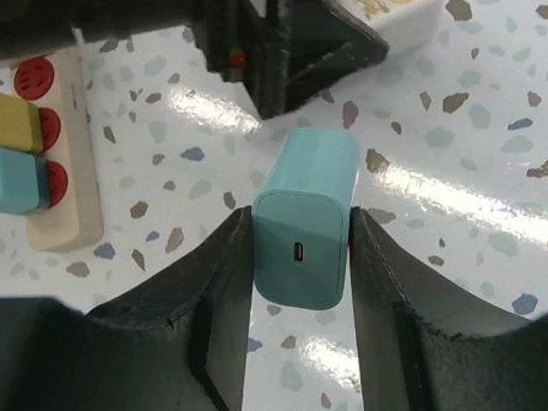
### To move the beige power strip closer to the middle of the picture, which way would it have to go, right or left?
Right

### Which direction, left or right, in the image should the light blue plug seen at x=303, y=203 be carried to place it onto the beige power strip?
Left

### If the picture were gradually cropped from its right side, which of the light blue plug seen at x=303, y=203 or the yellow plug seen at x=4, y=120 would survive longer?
The yellow plug

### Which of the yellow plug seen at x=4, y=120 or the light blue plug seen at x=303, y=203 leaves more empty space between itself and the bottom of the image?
The yellow plug

